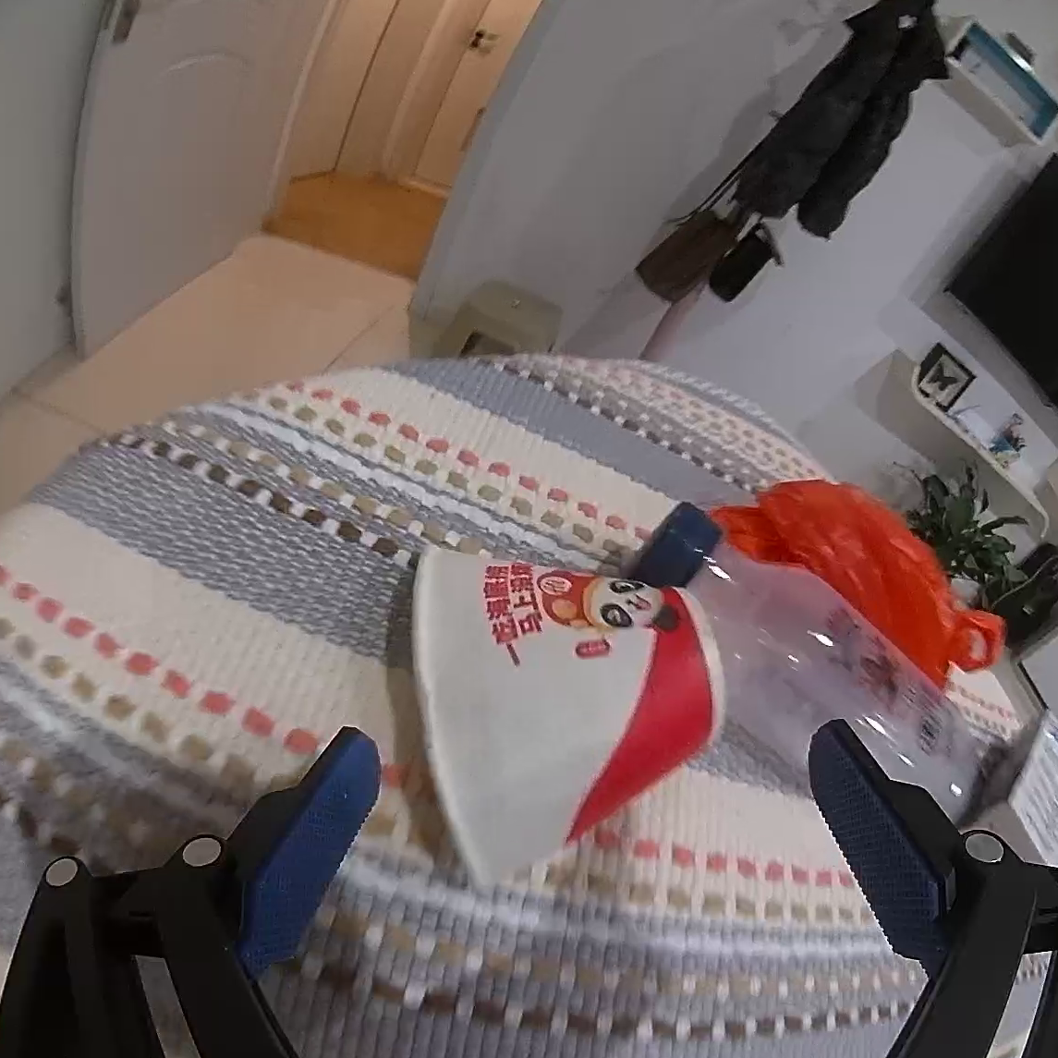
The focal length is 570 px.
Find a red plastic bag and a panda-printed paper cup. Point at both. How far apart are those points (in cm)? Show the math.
Red plastic bag: at (834, 529), depth ≈ 21.1 cm
Panda-printed paper cup: at (562, 688), depth ≈ 13.8 cm
Difference across the image ≈ 11.3 cm
Depth difference = 21.1 - 13.8 = 7.3 cm
Total distance = √(difference across the image² + depth difference²) = √(11.3² + 7.3²) = 13.5 cm
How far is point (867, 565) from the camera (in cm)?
20.3
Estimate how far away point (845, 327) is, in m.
1.46
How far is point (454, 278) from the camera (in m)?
1.51
